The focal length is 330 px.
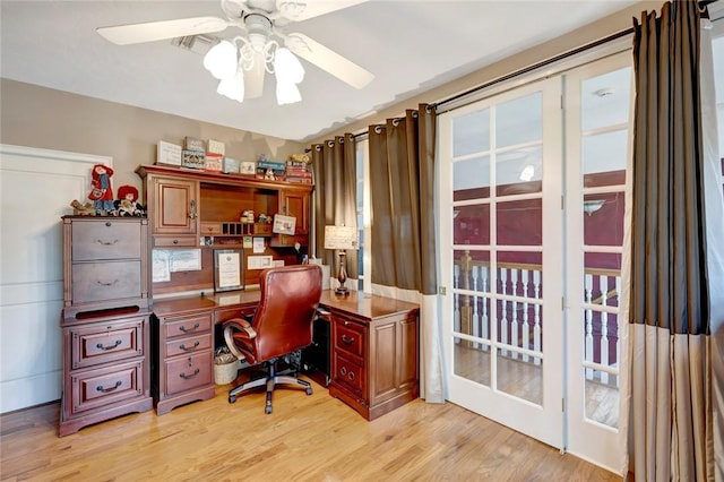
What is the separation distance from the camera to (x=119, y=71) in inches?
93.8

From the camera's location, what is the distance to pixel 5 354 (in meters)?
2.55

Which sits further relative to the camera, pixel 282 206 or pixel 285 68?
pixel 282 206

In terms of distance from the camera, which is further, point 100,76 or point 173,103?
point 173,103

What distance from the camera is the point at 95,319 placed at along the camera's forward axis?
92.1 inches

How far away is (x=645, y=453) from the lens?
159cm

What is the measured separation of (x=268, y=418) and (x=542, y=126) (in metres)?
2.76

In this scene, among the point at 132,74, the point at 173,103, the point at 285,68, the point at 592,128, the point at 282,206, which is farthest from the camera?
the point at 282,206

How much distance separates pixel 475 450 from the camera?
2061 mm

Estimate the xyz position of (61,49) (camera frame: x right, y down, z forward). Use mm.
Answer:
(-1908, -1218, 2107)

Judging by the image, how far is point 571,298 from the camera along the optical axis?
200 centimetres

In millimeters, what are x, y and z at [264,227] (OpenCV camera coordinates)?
(-1047, -139, 3551)

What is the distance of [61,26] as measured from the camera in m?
1.89

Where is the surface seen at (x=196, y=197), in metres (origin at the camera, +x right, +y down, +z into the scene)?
(-1.50, -0.39, 3.00)

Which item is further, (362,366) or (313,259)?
(313,259)

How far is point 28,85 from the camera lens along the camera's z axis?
2535mm

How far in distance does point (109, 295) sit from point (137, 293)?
0.18 metres

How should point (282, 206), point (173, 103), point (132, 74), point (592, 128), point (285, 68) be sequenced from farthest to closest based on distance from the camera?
point (282, 206) > point (173, 103) > point (132, 74) > point (592, 128) > point (285, 68)

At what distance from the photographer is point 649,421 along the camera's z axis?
62.0 inches

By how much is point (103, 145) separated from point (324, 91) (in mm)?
1948

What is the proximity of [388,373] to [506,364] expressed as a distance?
33.5 inches

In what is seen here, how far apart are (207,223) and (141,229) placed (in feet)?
2.09

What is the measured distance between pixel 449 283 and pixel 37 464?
2.87 metres
